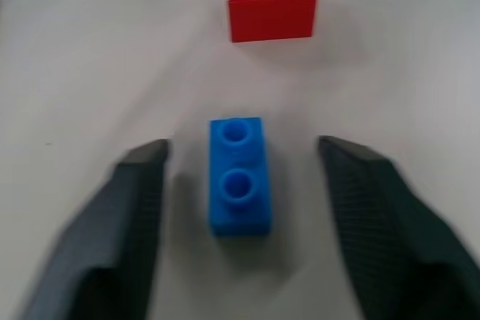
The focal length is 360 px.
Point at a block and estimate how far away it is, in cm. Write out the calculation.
Location: (239, 208)
Edges: (240, 118), (240, 236)
Apparent span = 236 - 118 = 118 px
Physical span ≈ 3.2 cm
Distance = focal length × physical span / apparent span = 360 × 3.2 / 118 = 9.8 cm
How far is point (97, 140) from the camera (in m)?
0.120
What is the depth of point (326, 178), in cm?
10.2
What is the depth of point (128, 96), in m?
0.133
